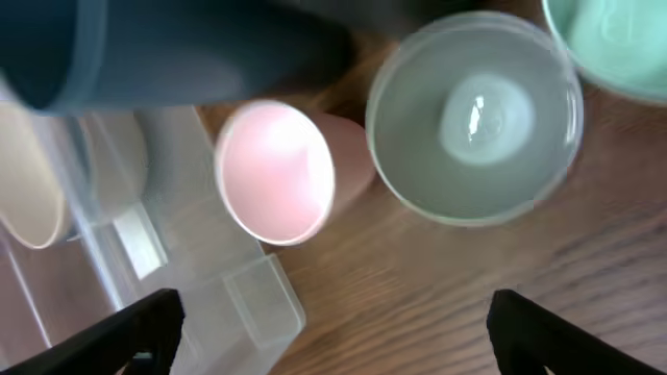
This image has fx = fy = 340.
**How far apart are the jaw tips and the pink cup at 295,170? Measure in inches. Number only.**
5.7

